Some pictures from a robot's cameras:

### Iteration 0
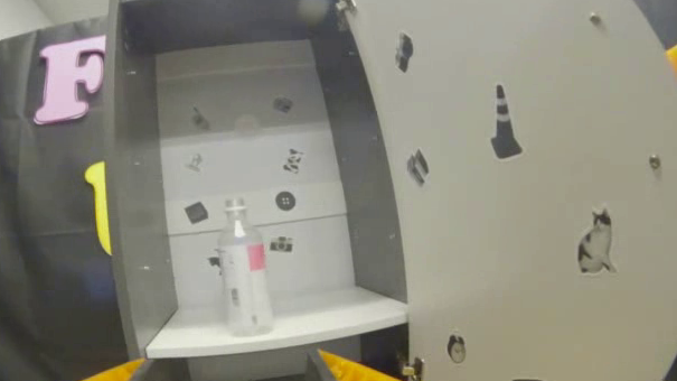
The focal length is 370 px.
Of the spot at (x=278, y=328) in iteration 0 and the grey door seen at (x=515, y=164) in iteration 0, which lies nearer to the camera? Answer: the grey door seen at (x=515, y=164) in iteration 0

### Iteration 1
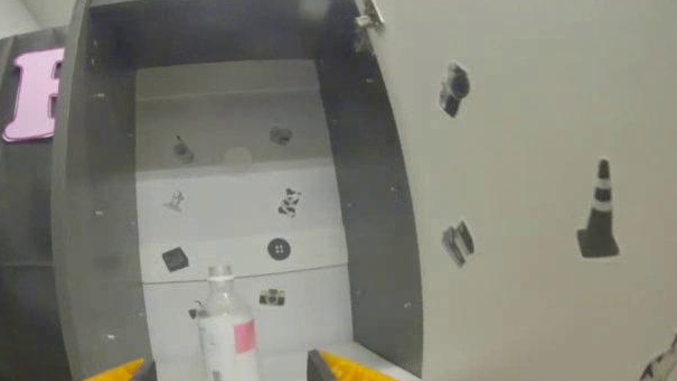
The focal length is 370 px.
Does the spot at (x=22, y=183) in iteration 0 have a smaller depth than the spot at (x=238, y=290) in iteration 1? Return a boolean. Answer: false

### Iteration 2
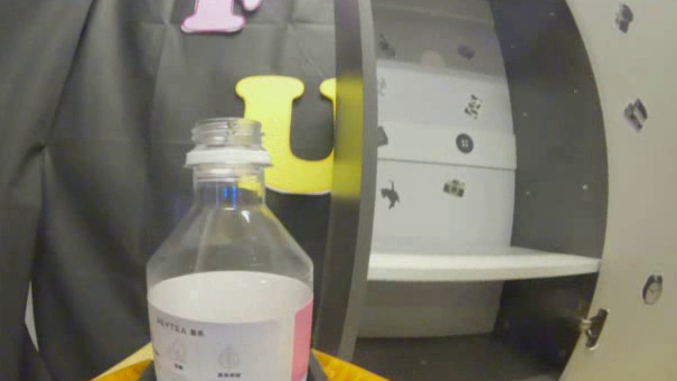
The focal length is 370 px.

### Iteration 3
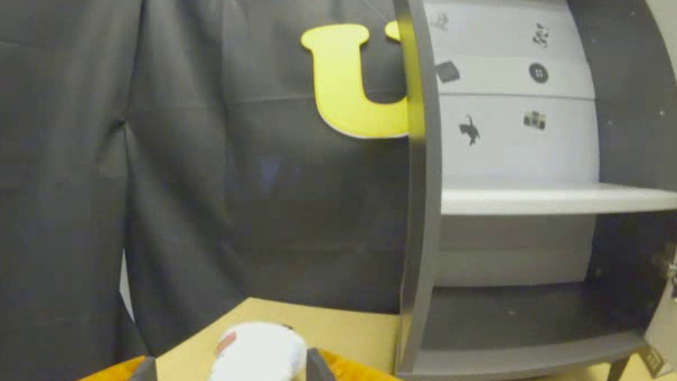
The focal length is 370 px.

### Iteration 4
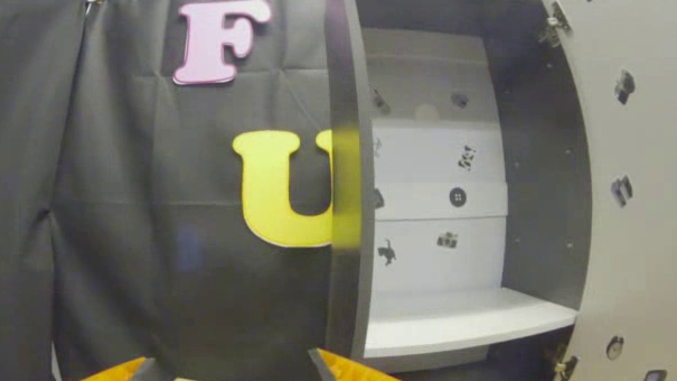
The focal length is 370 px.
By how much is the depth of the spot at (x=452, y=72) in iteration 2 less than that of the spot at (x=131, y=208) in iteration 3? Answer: 17.3 centimetres
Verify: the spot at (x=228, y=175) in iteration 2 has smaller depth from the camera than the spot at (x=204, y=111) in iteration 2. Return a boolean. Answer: true
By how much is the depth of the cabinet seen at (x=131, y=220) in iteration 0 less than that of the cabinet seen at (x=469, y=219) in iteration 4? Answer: 32.3 centimetres
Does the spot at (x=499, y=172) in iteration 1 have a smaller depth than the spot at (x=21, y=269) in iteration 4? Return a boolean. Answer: true
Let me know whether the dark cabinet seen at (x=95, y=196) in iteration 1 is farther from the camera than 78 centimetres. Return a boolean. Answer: false
